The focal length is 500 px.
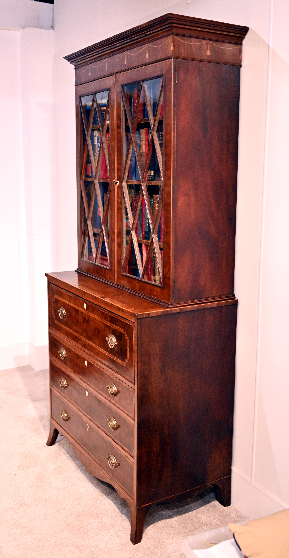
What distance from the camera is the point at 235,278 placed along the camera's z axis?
6.88ft

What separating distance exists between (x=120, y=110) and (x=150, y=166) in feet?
1.10

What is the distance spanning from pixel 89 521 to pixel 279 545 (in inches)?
37.6

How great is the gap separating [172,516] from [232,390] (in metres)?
0.61

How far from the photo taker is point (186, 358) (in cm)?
199

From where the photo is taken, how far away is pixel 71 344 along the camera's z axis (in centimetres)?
248

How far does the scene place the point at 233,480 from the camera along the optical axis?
222 cm

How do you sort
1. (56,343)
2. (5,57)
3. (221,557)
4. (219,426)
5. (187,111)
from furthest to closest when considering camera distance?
(5,57)
(56,343)
(219,426)
(187,111)
(221,557)

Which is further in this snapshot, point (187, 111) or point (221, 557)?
point (187, 111)

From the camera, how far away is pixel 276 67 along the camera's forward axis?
1.80 m

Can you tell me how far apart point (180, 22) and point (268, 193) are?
0.69 metres

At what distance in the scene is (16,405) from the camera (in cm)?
325

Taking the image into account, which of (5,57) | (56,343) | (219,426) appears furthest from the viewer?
(5,57)

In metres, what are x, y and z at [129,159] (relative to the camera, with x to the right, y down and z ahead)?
(-0.06, -0.50, 2.09)

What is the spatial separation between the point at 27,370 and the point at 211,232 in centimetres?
242

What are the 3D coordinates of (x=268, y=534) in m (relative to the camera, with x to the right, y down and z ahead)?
(0.37, 0.76, 1.48)

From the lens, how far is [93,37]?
3088 mm

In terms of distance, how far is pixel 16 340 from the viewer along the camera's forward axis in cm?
394

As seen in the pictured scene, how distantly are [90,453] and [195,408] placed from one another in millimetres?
624

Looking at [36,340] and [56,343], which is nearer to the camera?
[56,343]

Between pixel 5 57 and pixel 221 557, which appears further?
pixel 5 57

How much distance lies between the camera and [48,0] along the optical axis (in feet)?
11.8

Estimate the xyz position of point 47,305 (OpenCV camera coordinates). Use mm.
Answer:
(-553, 152, 2842)
